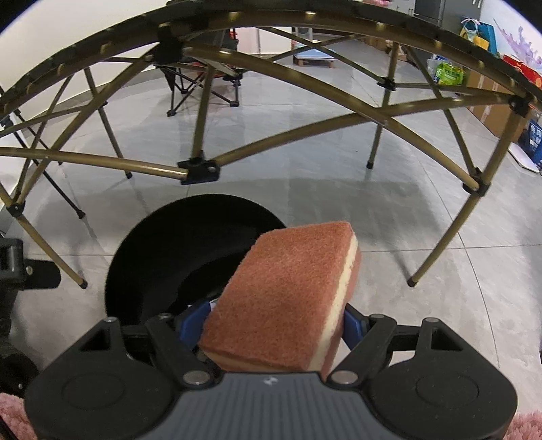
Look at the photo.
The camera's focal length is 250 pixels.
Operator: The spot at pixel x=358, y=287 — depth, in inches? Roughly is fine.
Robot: 21 inches
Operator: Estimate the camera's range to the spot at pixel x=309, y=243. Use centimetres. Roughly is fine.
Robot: 14 centimetres
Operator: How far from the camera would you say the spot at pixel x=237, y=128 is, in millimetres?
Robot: 895 millimetres
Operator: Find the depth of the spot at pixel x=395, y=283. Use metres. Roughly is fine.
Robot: 0.52 metres
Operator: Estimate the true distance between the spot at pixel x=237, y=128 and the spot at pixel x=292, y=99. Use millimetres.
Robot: 383 millimetres
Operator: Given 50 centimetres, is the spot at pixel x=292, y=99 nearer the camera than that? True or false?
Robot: False
